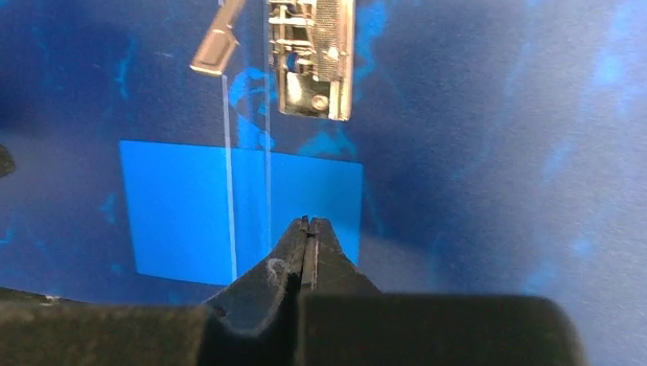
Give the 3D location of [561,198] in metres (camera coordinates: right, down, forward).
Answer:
(0.093, 0.006, 0.174)

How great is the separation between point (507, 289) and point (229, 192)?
5.06 inches

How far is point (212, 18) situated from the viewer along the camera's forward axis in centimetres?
18.0

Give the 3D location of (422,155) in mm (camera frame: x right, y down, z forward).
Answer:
(40, -11, 181)

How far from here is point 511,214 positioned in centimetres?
18.0

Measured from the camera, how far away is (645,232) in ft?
0.560

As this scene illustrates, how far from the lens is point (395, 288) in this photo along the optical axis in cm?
20.4

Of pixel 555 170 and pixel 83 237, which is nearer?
pixel 555 170

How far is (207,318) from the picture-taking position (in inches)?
1.46

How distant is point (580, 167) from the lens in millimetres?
168

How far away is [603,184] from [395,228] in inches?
3.21

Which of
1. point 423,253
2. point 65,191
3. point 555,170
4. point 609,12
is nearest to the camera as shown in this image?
point 609,12

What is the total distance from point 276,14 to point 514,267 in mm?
140

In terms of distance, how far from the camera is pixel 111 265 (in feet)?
0.780

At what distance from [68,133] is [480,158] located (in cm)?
18.7

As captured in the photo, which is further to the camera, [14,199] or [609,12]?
[14,199]

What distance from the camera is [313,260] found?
0.337 feet

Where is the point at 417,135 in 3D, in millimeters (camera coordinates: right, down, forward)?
(37, -19, 178)

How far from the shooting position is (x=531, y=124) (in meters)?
0.167

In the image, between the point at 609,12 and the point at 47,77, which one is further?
the point at 47,77

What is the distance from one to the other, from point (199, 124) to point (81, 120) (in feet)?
0.197

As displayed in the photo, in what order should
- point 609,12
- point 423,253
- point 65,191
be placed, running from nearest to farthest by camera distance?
point 609,12 < point 423,253 < point 65,191

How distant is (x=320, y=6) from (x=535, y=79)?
82mm
